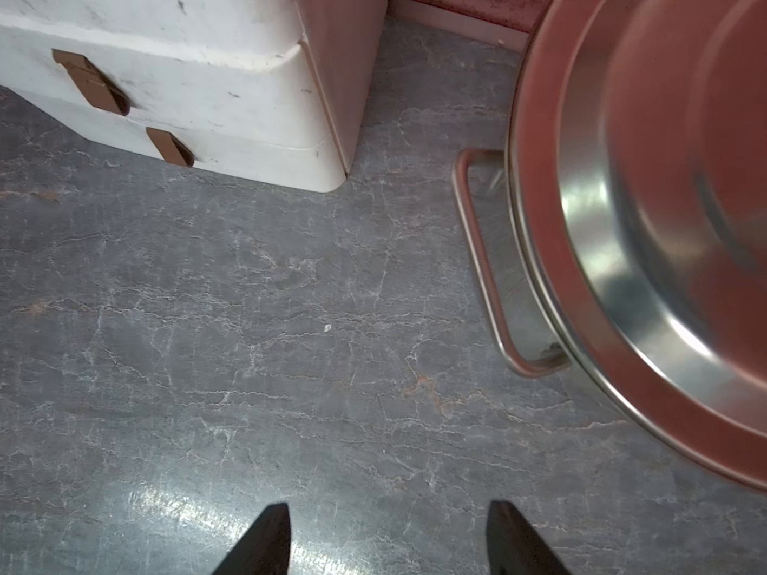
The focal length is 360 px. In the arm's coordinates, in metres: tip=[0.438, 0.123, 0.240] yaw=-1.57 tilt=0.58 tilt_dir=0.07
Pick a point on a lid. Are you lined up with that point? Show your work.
Lid: pixel (714, 309)
Where the gripper would land: (397, 412)
Gap right in the image ≈ 0.127 m
Gap up in the image ≈ 0.060 m
Image right, in the arm's axes = (cos(yaw), sin(yaw)) = (cos(-1.57), sin(-1.57)) = (0.001, -1.000)
Image up, in the arm's axes = (-sin(yaw), cos(yaw)) = (1.000, 0.001)
Move = gap right × image right + gap up × image up = 0.127 × (0.001, -1.000) + 0.060 × (1.000, 0.001) = (0.060, -0.127) m
New position = tip + move = (0.438, 0.123) + (0.060, -0.127) = (0.498, -0.004) m
Length of the move = √(0.060² + (-0.127)²) = 0.140 m
Lined up (within 0.02 m)? 0.140 ≥ 0.02, so no
